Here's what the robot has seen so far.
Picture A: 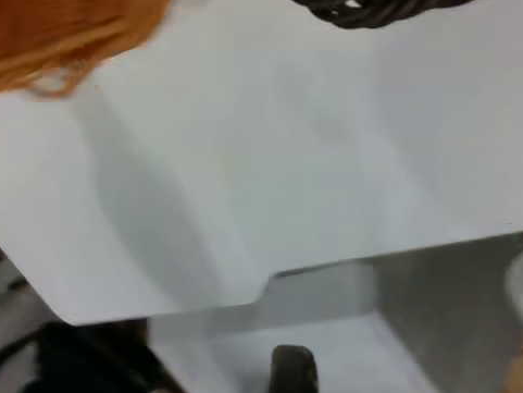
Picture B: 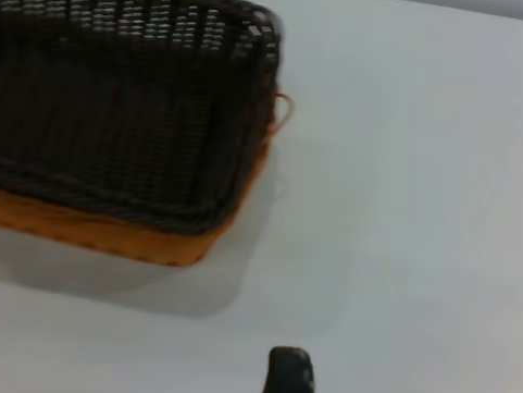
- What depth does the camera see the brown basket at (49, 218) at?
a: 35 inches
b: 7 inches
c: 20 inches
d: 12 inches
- c: 20 inches
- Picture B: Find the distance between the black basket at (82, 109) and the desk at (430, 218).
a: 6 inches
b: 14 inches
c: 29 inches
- b: 14 inches
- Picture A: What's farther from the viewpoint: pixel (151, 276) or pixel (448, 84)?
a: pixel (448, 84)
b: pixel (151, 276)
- b: pixel (151, 276)
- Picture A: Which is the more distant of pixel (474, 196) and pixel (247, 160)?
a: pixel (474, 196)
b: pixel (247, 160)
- b: pixel (247, 160)
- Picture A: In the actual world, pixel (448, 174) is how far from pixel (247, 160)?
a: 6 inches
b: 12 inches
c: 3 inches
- a: 6 inches
